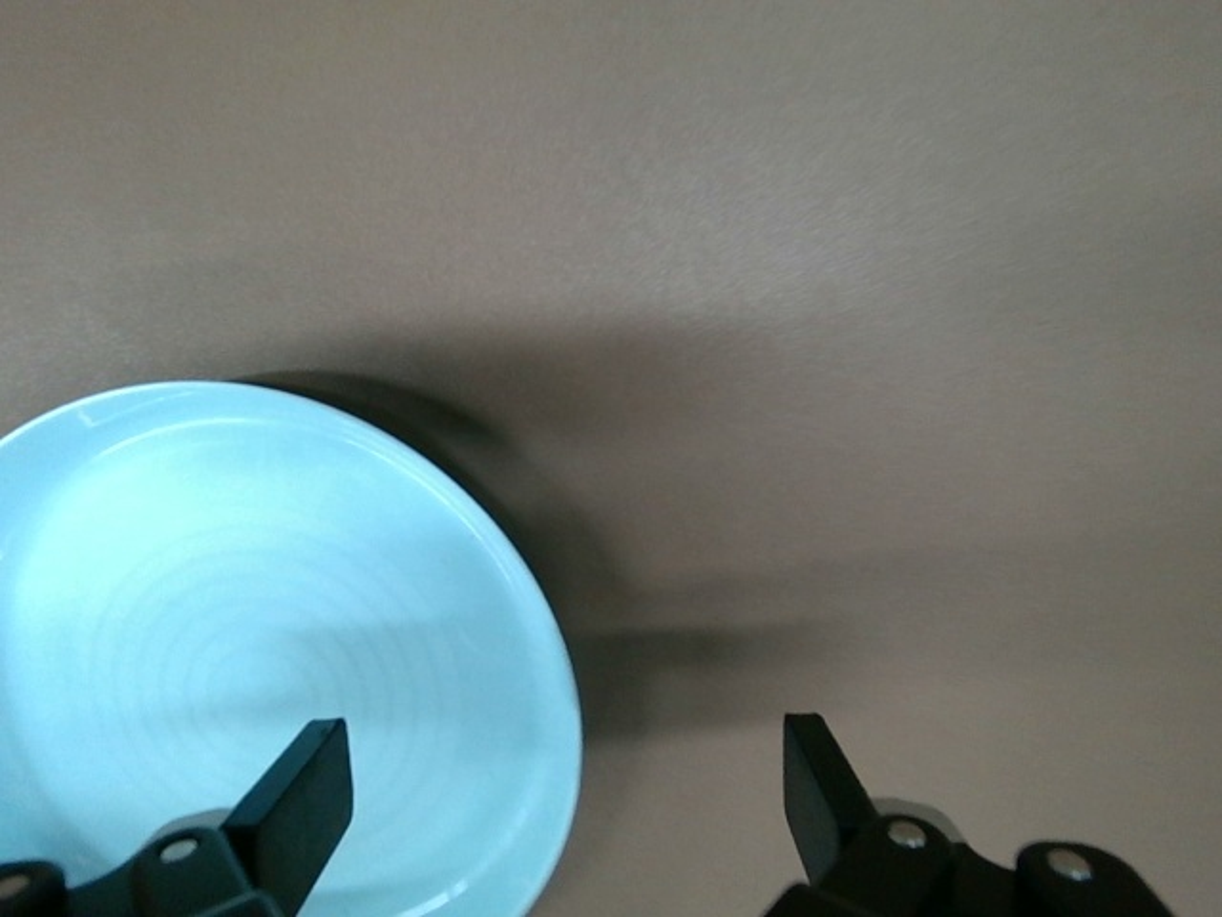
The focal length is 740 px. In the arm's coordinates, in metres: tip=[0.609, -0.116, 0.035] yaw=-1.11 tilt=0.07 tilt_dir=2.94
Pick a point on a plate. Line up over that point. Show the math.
Plate: pixel (235, 564)
Where the gripper would land: (583, 645)
Gap right in the picture ≈ -0.097 m
Gap up in the picture ≈ 0.025 m
Picture right, in the arm's axes = (cos(yaw), sin(yaw)) = (cos(-1.11), sin(-1.11)) = (0.445, -0.896)
Picture up, in the arm's axes = (-sin(yaw), cos(yaw)) = (0.896, 0.445)
Move = gap right × picture right + gap up × picture up = -0.097 × (0.445, -0.896) + 0.025 × (0.896, 0.445) = (-0.021, 0.098) m
Target = tip + move = (0.609, -0.116) + (-0.021, 0.098) = (0.588, -0.018) m
Length of the move = √((-0.021)² + 0.098²) = 0.100 m
Lined up to begin with (within 0.02 m)? 0.100 ≥ 0.02, so no
